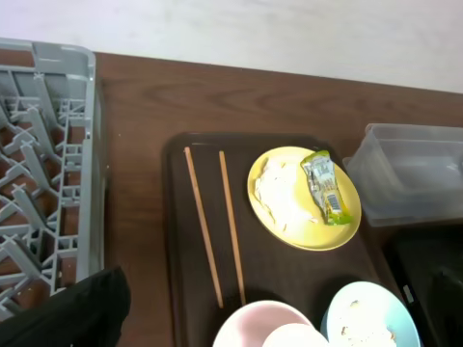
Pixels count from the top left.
1. State the distance between the gripper fingertips and the green-yellow wrapper at (316, 164). [inches]
Around 16.7in
2. What's the distance from the claw tips to the bowl at (379, 304) in inches?
Around 14.5in
3. how far left or right do the fingers have to go to be in line with the round yellow plate at (313, 236)
[inches]
Right by 2.2in
4. How far forward, along the gripper's axis, is the round yellow plate at (313, 236) from the tips of the jaws in inches?
Around 11.8in
